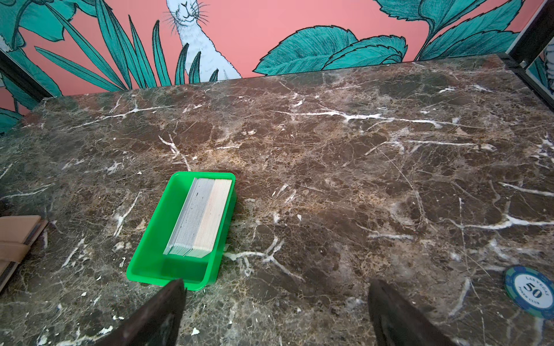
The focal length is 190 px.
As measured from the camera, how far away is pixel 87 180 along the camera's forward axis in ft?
1.156

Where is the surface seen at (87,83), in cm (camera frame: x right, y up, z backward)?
(-52.7, 25.5, -54.6)

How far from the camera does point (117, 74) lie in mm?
519

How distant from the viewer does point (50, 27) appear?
0.445m

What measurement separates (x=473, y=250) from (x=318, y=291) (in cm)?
16.9

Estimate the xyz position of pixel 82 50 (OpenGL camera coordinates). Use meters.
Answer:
(-0.473, 0.298, -0.478)

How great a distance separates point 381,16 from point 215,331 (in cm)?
54.6

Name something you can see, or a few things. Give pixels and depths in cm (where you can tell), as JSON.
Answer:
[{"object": "credit cards", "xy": [200, 218], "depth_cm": 22.5}, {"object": "blue poker chip", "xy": [529, 289]}]

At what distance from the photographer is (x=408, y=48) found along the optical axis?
1.342ft

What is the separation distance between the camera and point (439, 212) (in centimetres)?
23.0

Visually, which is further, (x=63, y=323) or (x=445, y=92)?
(x=445, y=92)

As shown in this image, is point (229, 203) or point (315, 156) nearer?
point (229, 203)

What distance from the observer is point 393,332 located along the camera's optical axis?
0.075 metres

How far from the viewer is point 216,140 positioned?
356 millimetres

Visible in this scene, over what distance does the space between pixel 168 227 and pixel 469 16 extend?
24.16 inches

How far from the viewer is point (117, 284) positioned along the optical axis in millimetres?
244

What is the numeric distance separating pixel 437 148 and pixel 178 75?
576 mm

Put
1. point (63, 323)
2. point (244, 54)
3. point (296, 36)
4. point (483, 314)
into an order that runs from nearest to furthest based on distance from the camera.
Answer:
1. point (483, 314)
2. point (63, 323)
3. point (296, 36)
4. point (244, 54)
